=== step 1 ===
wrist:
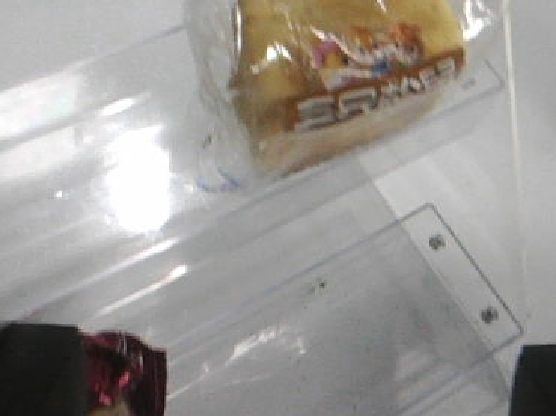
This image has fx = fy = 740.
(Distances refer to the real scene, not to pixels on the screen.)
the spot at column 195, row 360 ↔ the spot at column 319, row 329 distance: 2.5 inches
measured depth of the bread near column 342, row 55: 8.8 inches
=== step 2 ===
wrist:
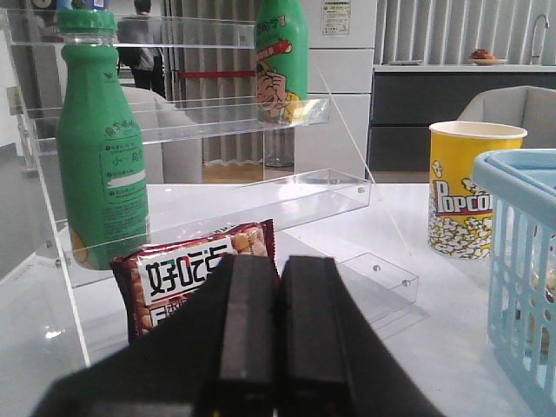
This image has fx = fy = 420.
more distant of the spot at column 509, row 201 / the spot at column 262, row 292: the spot at column 509, row 201
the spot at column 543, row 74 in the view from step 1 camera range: 18.8 inches
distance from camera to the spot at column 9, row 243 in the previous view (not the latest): 14.4 inches
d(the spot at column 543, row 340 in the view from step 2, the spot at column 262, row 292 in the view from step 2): 13.0 inches
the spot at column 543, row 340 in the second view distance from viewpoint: 13.1 inches
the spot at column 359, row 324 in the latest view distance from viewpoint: 3.3 inches
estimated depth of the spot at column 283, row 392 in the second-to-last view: 13.9 inches
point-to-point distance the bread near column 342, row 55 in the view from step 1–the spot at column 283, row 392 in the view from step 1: 7.3 inches
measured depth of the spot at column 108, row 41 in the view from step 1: 17.0 inches
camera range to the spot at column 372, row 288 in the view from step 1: 15.2 inches
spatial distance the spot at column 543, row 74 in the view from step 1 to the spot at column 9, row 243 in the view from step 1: 13.4 inches
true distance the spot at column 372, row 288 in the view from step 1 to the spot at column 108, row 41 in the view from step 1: 8.2 inches
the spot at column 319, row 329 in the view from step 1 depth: 14.6 inches
